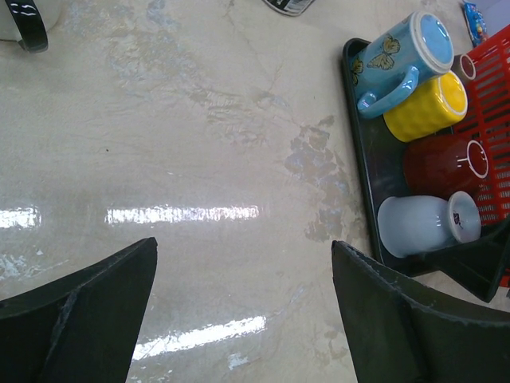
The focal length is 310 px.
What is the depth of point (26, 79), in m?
0.250
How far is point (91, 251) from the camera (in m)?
0.250
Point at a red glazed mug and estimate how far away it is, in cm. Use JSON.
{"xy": [443, 165], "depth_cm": 43.8}
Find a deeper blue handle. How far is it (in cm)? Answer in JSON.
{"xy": [370, 107], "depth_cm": 40.0}
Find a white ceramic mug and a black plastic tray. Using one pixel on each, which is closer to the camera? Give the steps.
White ceramic mug: pixel (418, 223), depth: about 38.7 cm
Black plastic tray: pixel (379, 152), depth: about 45.7 cm
Compare the depths: 38.7 < 45.7
Answer: white ceramic mug
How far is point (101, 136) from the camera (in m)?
0.271
